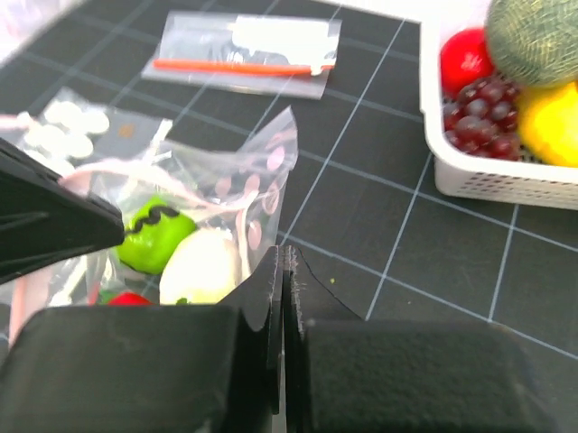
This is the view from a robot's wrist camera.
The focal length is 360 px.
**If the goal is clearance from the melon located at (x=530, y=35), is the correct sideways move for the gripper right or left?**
Left

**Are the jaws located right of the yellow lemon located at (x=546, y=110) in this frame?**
No

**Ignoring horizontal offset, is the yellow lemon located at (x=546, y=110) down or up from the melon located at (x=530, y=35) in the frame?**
Down

